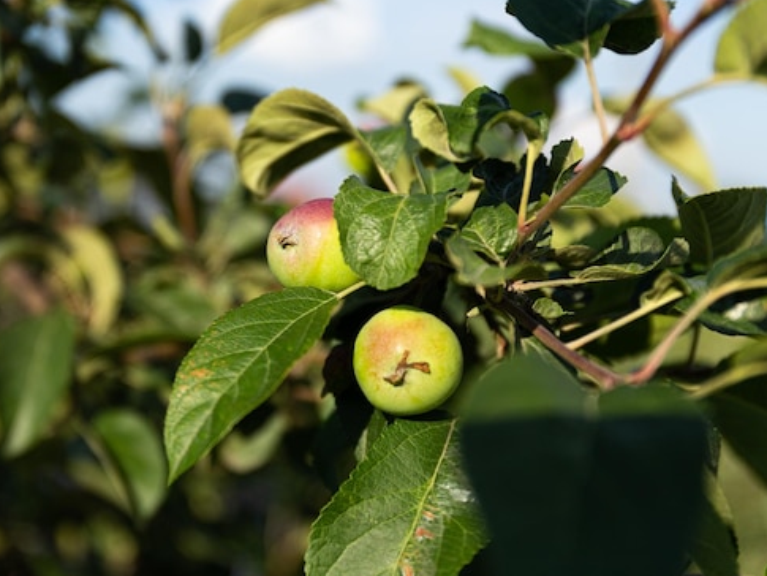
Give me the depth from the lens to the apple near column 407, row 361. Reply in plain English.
Estimated at 0.566 m.
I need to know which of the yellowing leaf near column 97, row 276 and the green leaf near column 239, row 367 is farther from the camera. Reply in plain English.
The yellowing leaf, by depth.
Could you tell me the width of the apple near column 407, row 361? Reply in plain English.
Probably around 0.041 m.
